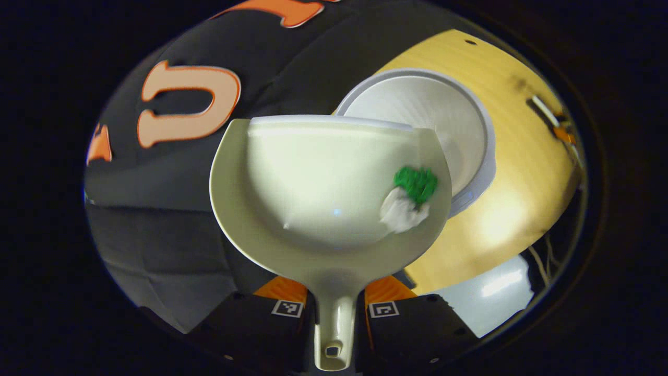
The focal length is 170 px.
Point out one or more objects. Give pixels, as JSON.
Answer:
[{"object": "garbage bin", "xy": [443, 119]}, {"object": "dustpan", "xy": [323, 198]}]

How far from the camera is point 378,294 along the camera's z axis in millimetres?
78

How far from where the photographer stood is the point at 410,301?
62 millimetres
